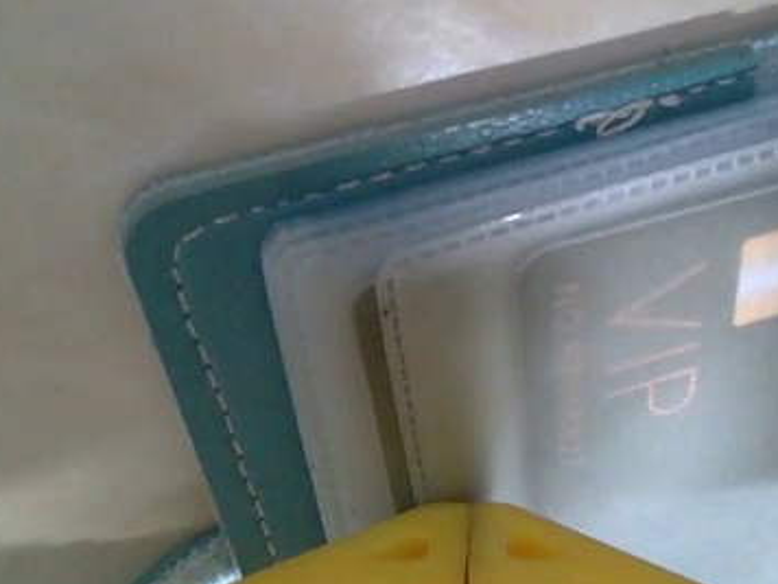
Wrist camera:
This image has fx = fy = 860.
To be level with the pale grey VIP card at pixel (x=693, y=377), the gripper must still advance 0.7 centimeters.
The sideways correction needed to align the end effector with the pale grey VIP card at pixel (x=693, y=377) is 2.4 centimeters right.
To line the gripper up with the pale grey VIP card at pixel (x=693, y=377) in its own frame, it must move 1.7 centimeters up.
